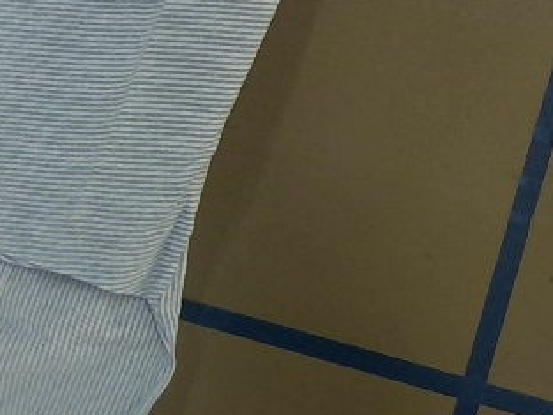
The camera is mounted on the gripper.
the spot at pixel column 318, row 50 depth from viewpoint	356 mm
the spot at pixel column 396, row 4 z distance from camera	350 mm
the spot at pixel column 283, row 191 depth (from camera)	362 mm
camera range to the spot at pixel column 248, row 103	361 mm
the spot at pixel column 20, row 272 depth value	368 mm
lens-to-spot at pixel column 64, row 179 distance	365 mm
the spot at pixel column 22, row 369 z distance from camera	372 mm
